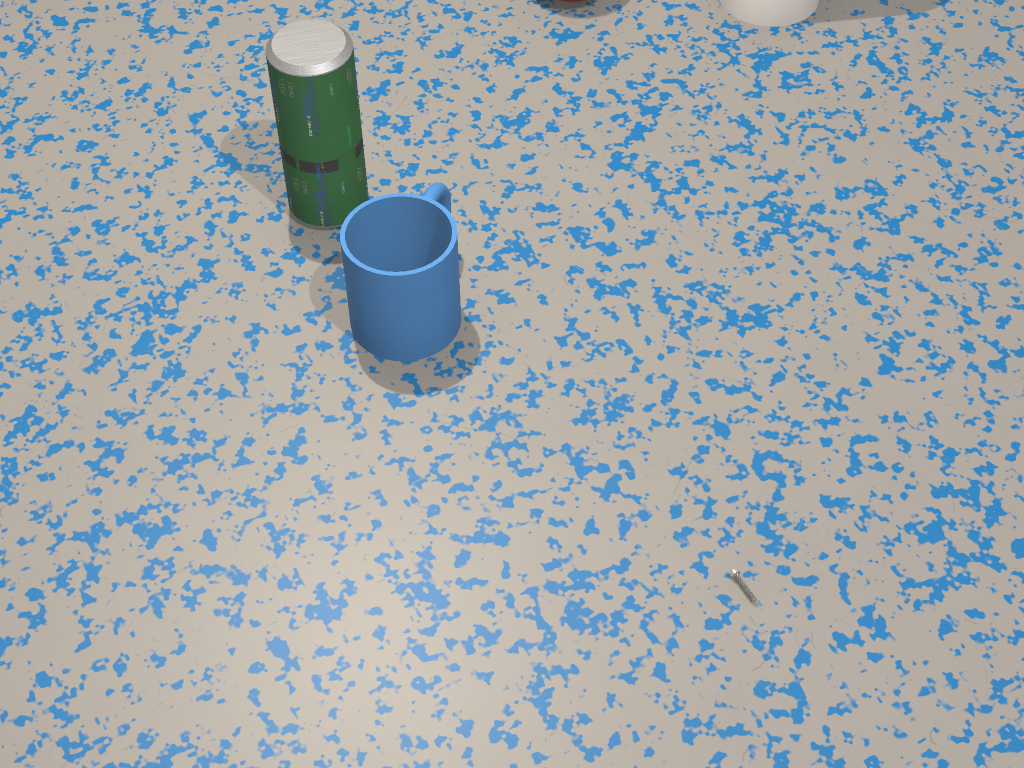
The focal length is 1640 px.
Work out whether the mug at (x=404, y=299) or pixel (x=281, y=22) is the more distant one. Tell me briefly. That's pixel (x=281, y=22).
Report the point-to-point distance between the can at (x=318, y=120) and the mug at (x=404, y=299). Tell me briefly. About 0.132 m.
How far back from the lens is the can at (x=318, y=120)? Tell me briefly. Looks like 1.003 m.
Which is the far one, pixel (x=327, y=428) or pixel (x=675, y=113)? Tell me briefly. I'd go with pixel (x=675, y=113).
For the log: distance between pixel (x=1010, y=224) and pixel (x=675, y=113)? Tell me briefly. approx 0.240 m
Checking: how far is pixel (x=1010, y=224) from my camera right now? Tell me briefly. 1.075 m from the camera.
